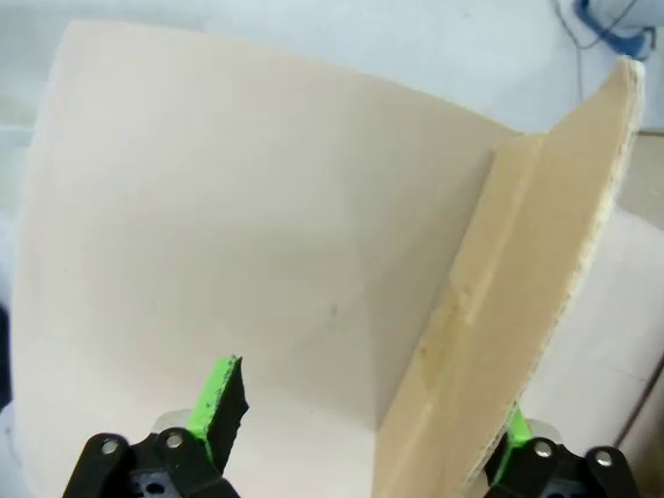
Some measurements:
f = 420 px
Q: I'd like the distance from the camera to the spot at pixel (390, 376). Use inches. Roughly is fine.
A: 13 in.
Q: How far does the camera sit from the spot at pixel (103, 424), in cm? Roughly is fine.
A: 37 cm from the camera.
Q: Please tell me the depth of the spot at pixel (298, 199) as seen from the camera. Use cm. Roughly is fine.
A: Estimated at 31 cm.
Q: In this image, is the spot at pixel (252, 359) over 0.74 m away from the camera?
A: no
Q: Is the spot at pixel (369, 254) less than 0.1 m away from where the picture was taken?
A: no
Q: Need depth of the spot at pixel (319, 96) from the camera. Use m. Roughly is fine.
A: Looks like 0.30 m.
